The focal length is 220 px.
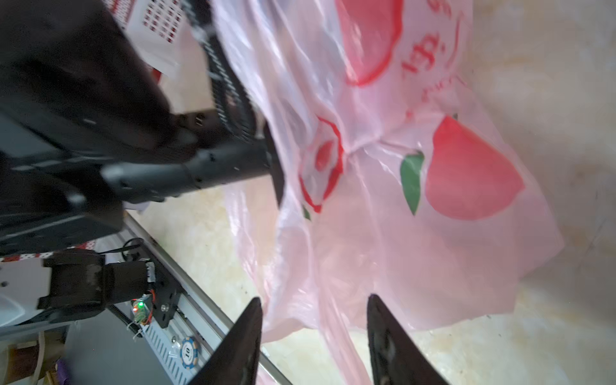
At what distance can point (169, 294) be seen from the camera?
14.02 inches

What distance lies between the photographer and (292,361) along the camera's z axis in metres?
0.24

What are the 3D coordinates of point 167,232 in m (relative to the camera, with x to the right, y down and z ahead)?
(-0.271, 0.076, 0.417)

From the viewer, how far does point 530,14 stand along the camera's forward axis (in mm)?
195

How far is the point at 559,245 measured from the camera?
0.16 metres

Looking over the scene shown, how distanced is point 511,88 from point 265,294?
32.7 centimetres

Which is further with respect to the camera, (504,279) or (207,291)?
(207,291)

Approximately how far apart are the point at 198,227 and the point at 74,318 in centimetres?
18.7

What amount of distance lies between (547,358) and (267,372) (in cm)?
25.6

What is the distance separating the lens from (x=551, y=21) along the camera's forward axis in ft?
0.61

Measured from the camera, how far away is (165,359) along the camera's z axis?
338 mm

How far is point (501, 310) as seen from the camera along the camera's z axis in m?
0.17

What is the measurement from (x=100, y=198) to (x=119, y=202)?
0.047 feet

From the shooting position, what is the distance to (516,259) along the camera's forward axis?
0.17m

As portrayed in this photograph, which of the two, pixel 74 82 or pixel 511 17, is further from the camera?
pixel 511 17

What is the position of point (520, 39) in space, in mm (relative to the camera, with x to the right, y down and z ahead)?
(193, -128, 195)

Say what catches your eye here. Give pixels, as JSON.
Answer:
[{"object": "bag", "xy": [433, 253]}]
